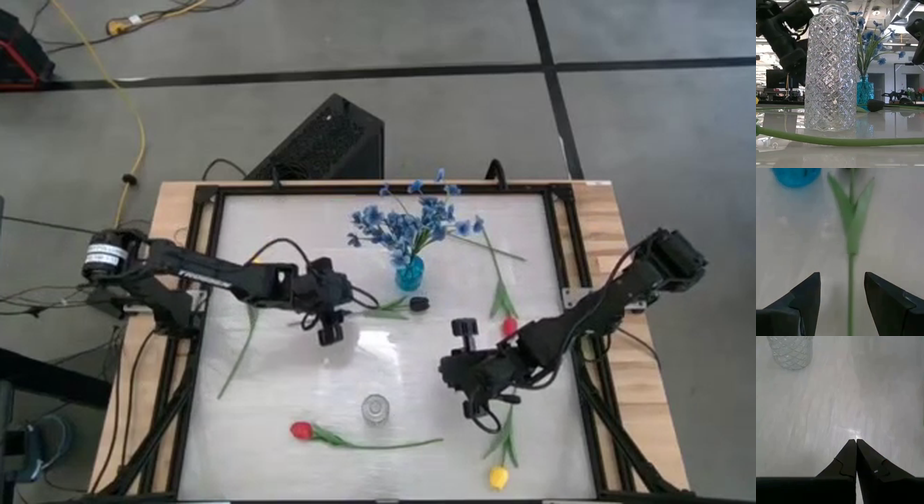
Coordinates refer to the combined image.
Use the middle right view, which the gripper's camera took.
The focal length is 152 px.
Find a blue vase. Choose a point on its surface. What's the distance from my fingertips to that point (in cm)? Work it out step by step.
Where the fingertips would meet: pixel (842, 279), depth ≈ 11.0 cm
Blue vase: pixel (796, 175), depth ≈ 18.2 cm
Ahead = object depth − fingertip depth = 18.2 − 11.0 = 7.2 cm
Right of the fingertips ≈ -4.9 cm
Down from the fingertips ≈ -11.4 cm
Distance = √(ahead² + right² + down²) = √(7.2² + (-4.9)² + (-11.4)²) = 14.3 cm
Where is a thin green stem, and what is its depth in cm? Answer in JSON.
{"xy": [851, 284], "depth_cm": 15.8}
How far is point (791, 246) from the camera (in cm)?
17.4
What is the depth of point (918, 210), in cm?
17.5
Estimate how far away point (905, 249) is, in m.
0.164
